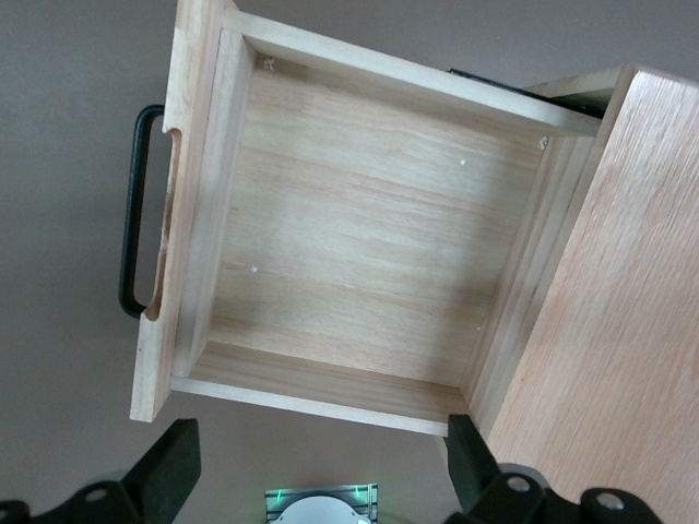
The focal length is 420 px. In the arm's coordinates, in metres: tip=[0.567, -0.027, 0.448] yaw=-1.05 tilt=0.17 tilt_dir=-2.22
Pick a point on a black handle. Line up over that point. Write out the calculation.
Black handle: pixel (132, 308)
Spot straight below the gripper: (320, 244)
Gap right in the picture ≈ -0.151 m
Gap up in the picture ≈ -0.033 m
Picture right, in the arm's axes = (cos(yaw), sin(yaw)) = (cos(-1.05), sin(-1.05)) = (0.498, -0.867)
Picture up, in the arm's axes = (-sin(yaw), cos(yaw)) = (0.867, 0.498)
Move = gap right · picture right + gap up · picture up = -0.151 · (0.498, -0.867) + (-0.033) · (0.867, 0.498) = (-0.104, 0.114) m
New position = tip + move = (0.567, -0.027) + (-0.104, 0.114) = (0.463, 0.087) m
Length of the move = √((-0.104)² + 0.114²) = 0.154 m
Lined up before moving (within 0.02 m)? 0.154 ≥ 0.02, so no
